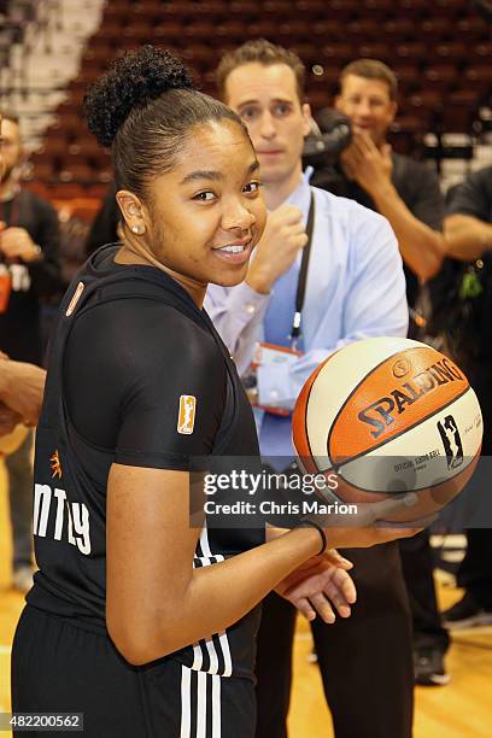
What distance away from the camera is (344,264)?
2371mm

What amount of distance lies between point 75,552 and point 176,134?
23.1 inches

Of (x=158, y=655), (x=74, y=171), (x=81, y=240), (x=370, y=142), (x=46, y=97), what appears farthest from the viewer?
(x=46, y=97)

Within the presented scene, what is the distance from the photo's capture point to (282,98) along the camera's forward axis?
8.05 ft

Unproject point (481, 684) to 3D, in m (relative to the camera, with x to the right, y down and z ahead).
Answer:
(0.78, 1.04, 3.55)

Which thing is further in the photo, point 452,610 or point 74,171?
point 74,171

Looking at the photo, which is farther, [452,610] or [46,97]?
[46,97]

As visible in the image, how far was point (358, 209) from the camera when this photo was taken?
245 cm

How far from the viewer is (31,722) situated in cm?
149

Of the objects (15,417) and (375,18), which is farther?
(375,18)

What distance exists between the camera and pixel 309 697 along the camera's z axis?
346cm

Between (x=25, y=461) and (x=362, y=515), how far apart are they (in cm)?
335

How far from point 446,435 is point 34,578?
656 mm

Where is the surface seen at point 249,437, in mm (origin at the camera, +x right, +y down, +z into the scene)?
(4, 96, 1523)

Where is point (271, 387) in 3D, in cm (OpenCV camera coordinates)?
(6, 4, 230)

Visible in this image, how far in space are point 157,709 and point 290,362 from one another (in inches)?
39.4

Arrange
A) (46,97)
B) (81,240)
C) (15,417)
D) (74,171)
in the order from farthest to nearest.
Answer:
(46,97) → (74,171) → (81,240) → (15,417)

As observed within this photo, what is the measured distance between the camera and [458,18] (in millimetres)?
12961

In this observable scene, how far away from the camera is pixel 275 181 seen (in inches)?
96.2

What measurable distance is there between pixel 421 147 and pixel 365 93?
476 centimetres

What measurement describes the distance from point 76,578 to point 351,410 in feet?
1.69

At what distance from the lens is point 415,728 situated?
3.21 meters

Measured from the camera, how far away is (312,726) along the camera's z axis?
3.26 m
